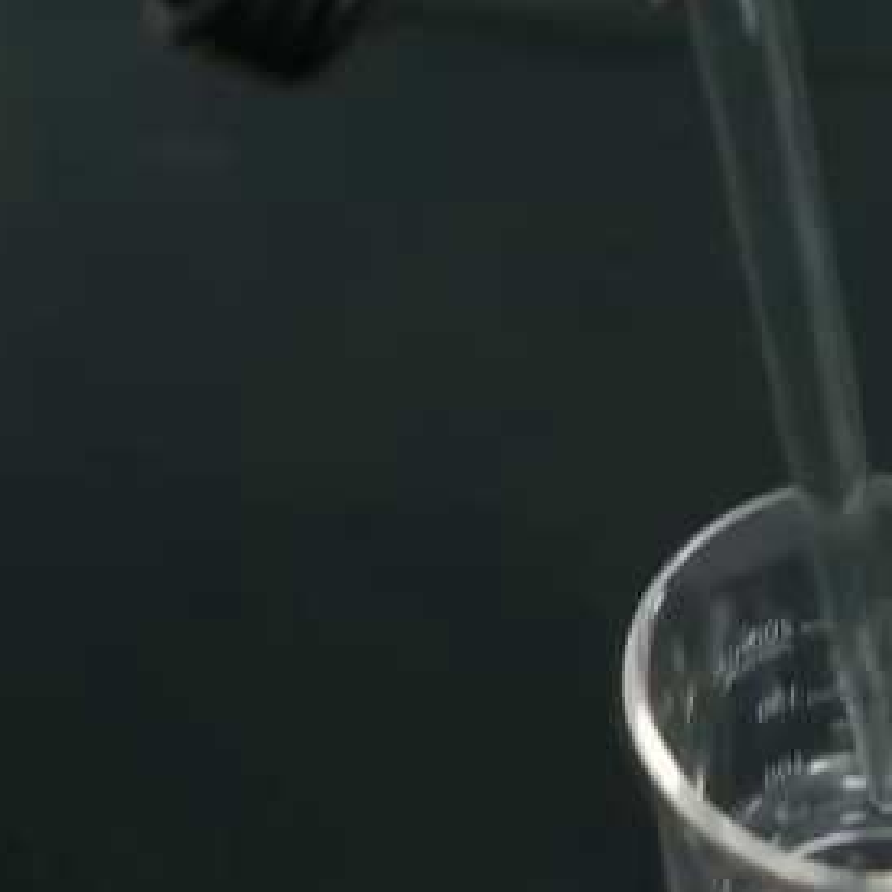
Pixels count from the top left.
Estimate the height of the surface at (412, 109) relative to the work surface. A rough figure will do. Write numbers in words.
Zero millimetres

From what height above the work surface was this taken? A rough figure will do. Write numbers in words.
Two hundred ninety-seven millimetres

